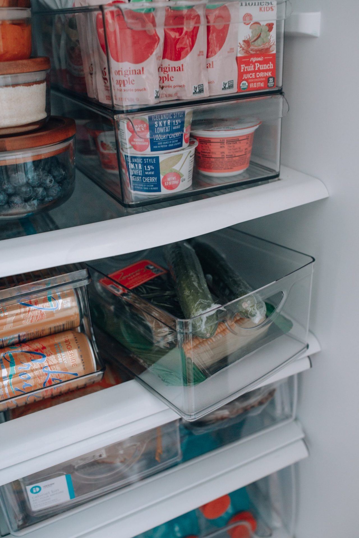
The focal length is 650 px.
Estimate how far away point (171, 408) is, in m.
0.870
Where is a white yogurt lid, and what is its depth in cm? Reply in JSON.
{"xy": [161, 153], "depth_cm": 80.3}
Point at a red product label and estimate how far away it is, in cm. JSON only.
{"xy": [133, 276], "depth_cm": 94.2}
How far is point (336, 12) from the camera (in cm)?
81.3
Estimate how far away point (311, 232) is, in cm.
95.6
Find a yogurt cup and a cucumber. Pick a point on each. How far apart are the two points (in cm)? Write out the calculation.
Yogurt cup: at (159, 171), depth: about 81.2 cm
Cucumber: at (191, 288), depth: about 88.0 cm
Difference in the image plane: about 15.5 cm
Depth difference = 88.0 - 81.2 = 6.8 cm
Total distance = sqrt(difference in the image plane^2 + depth difference^2) = sqrt(15.5^2 + 6.8^2) = 16.9 cm
